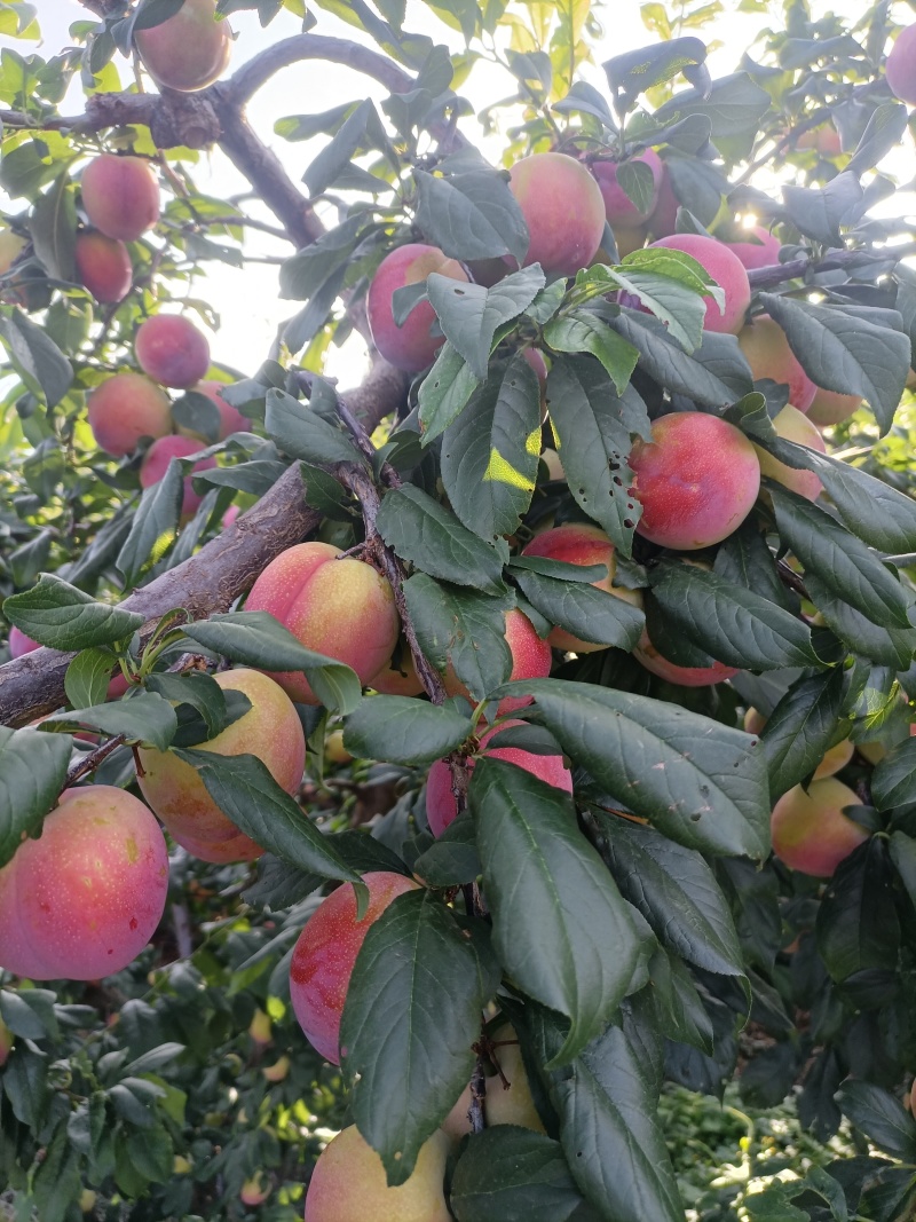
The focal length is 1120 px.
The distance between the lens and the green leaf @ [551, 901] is 0.307 m.
